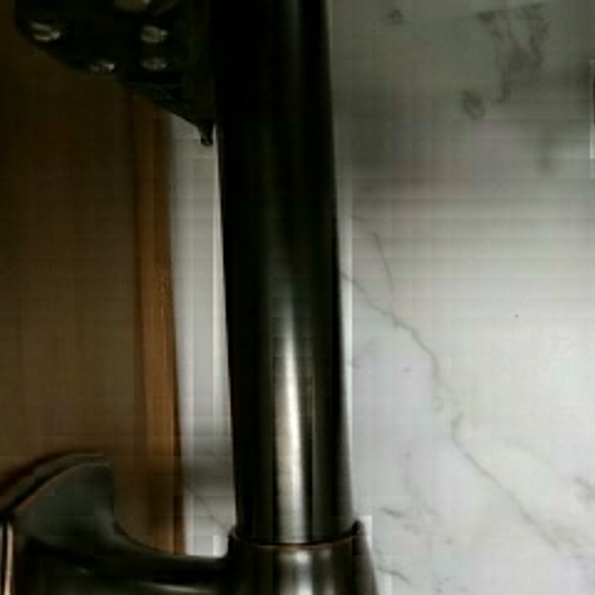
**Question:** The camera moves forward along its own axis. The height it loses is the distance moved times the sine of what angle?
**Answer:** 81°

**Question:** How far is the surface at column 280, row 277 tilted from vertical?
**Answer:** 83°

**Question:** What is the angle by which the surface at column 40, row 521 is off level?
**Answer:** 87°

